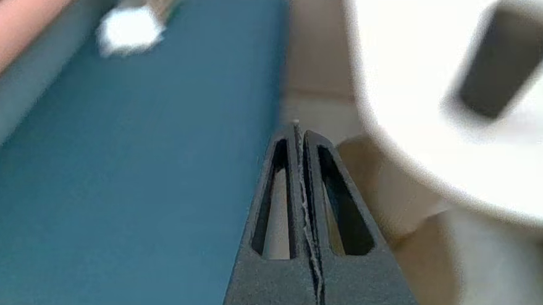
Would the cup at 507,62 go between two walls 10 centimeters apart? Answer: Yes
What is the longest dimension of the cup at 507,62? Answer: Approx. 11.6 centimeters
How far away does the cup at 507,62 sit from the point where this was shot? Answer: Approx. 41.2 centimeters
